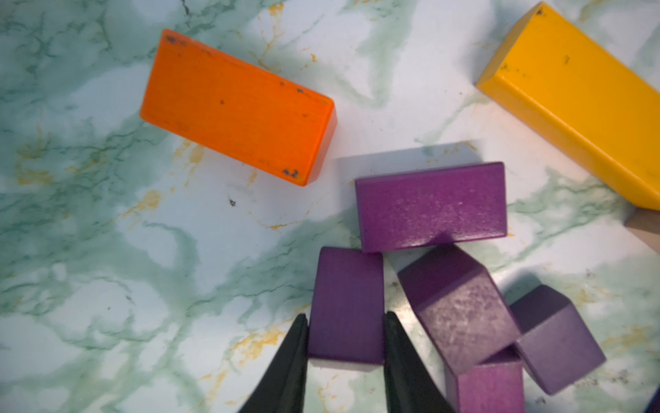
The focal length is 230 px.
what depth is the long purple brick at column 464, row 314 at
8.2 cm
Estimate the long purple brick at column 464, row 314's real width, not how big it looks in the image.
2.9 cm
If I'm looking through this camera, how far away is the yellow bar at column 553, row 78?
8.8 cm
